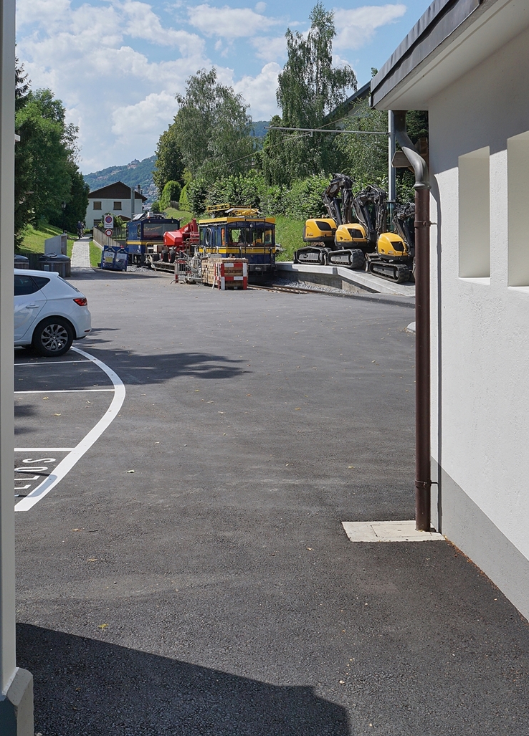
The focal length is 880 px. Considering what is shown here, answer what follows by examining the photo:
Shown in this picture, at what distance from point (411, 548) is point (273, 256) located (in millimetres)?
34379

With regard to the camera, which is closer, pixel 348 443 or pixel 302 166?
pixel 348 443

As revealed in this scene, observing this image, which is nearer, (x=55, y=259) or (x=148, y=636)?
(x=148, y=636)

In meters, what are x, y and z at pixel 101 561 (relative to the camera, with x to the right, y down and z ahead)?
(-1.10, 1.30, 5.98)

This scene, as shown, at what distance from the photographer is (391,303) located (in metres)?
27.5

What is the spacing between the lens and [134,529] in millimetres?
6676

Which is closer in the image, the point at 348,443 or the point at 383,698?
the point at 383,698

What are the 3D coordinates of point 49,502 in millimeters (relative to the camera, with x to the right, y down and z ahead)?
(-1799, 1122, 7423)

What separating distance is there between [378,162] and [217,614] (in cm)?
5550

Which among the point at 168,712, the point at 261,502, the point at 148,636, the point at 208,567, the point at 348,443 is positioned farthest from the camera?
the point at 348,443

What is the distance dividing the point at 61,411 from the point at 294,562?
20.8ft

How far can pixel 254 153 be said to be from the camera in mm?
78689

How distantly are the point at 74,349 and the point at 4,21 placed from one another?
1537 cm

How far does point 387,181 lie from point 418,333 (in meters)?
47.3

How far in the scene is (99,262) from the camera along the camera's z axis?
6395cm

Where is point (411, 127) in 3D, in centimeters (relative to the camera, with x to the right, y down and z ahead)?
(742, -1220, 4431)

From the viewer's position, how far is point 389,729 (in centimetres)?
380

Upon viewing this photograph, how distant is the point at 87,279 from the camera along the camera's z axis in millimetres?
45440

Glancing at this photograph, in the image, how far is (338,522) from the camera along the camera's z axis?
688 centimetres

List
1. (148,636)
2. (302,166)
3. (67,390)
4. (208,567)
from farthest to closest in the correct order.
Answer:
(302,166) → (67,390) → (208,567) → (148,636)

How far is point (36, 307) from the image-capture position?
54.2ft

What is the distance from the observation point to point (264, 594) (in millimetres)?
5398

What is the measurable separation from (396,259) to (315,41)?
3808 centimetres
